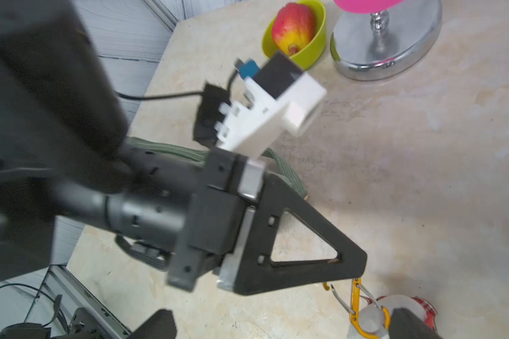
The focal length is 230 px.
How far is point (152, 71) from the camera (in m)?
0.647
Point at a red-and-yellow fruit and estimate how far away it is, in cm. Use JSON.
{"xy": [295, 23], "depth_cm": 33.2}
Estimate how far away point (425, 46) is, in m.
0.281
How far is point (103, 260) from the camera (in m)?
0.476
